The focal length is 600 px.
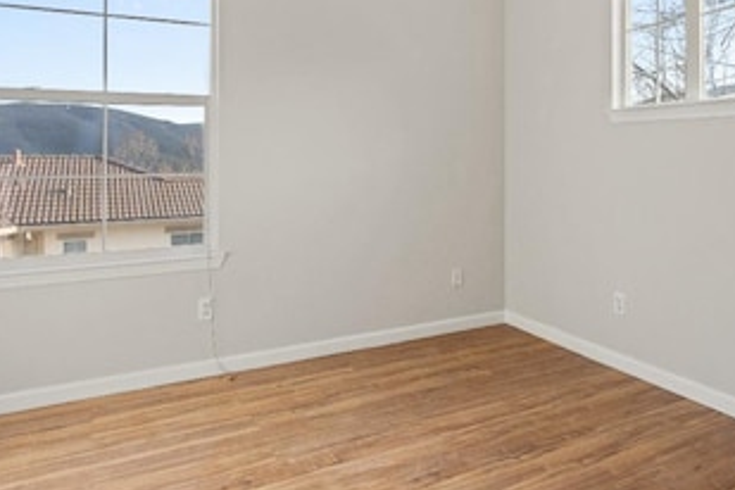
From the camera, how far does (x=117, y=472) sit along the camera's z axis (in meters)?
2.53

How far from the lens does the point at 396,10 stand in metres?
3.66

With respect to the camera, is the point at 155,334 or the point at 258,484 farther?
the point at 155,334

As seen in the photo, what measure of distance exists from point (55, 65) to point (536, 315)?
308 cm

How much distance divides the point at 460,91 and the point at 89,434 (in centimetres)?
277

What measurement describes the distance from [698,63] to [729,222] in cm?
79

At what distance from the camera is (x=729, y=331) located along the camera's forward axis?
2.63 meters

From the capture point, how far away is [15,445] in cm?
280

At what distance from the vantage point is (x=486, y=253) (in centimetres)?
416

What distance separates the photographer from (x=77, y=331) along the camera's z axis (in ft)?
10.6

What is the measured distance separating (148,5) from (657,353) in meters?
3.19

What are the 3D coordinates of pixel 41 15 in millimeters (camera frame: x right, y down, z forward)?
(-1535, -1123, 3032)

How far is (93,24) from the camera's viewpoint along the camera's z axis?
3.11 meters

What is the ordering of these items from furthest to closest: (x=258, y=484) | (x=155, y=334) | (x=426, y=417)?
(x=155, y=334) > (x=426, y=417) > (x=258, y=484)

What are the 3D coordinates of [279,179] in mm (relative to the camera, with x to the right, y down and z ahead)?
(-473, -394, 3529)

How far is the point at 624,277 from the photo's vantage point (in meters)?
3.20

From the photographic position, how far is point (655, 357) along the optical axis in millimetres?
3037

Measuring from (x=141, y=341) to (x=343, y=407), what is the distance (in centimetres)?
113

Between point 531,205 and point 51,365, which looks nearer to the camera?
point 51,365

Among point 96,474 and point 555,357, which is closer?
point 96,474

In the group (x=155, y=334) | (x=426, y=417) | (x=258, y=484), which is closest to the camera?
(x=258, y=484)

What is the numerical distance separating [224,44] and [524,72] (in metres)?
1.90

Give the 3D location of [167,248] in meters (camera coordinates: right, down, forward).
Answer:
(-1.02, -0.01, 3.37)
